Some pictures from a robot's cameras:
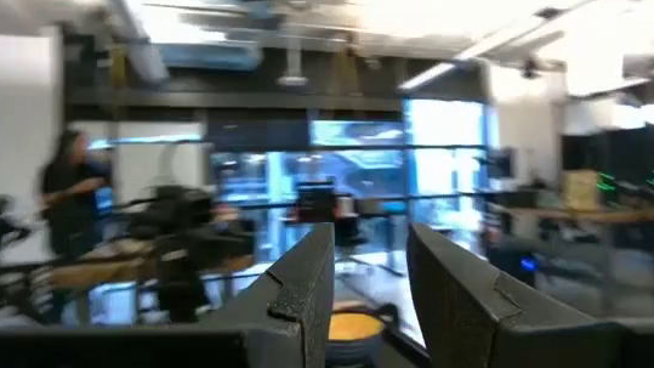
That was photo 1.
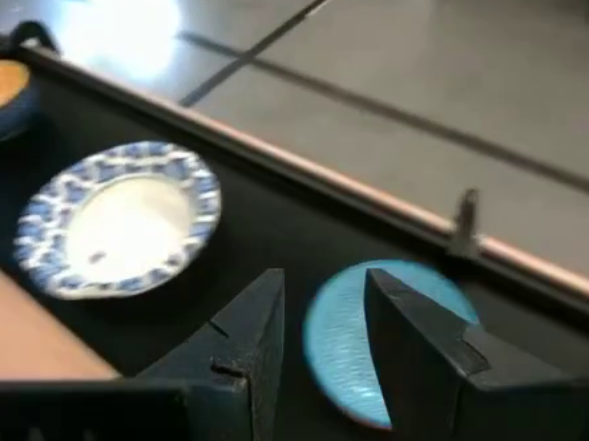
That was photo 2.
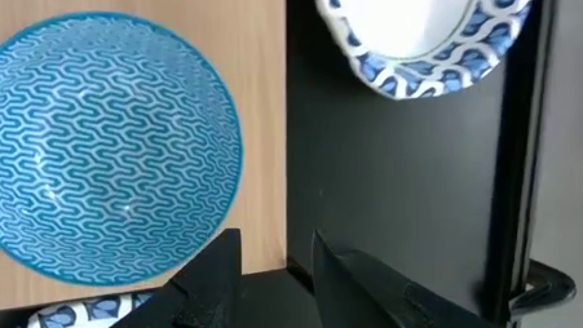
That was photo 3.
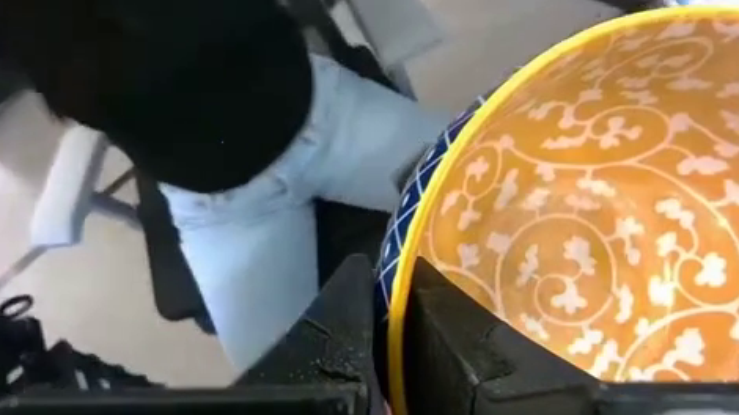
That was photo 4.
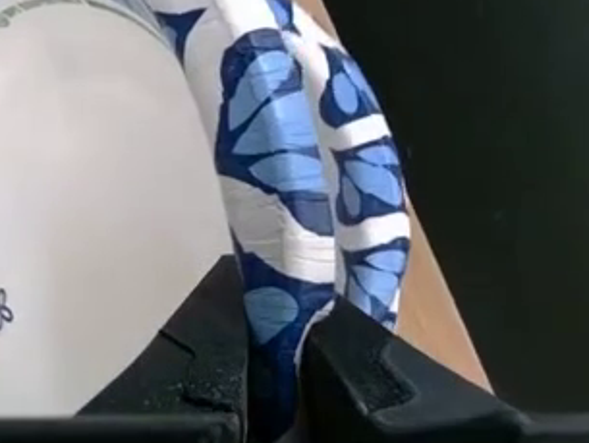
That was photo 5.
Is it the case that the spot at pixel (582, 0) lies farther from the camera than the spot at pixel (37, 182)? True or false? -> True
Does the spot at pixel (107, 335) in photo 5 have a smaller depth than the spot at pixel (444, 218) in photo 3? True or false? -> True
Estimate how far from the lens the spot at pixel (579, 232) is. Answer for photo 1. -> 3.42 meters
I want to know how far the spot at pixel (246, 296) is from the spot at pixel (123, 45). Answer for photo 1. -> 4.65 meters
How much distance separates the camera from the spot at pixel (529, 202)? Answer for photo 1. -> 3.47 meters
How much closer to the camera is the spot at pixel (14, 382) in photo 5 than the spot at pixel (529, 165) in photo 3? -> 0.23 meters
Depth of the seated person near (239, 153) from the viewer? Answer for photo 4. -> 0.72 meters
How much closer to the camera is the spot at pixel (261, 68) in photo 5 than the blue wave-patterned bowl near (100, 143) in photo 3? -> 0.09 meters
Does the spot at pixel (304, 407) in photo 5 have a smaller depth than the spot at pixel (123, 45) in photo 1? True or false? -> True
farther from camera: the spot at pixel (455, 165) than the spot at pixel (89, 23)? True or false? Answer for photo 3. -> True
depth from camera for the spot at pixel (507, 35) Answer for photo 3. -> 0.33 meters
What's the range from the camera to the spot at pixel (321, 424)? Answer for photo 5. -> 0.07 meters
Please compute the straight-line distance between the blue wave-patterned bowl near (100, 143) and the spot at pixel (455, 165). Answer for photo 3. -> 0.31 meters
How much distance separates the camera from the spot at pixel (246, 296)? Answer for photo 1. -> 0.07 meters
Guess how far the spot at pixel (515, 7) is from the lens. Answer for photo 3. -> 0.33 meters
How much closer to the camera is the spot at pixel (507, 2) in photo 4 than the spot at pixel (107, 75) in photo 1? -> 2.33 meters
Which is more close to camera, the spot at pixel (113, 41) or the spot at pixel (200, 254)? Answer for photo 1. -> The spot at pixel (200, 254)
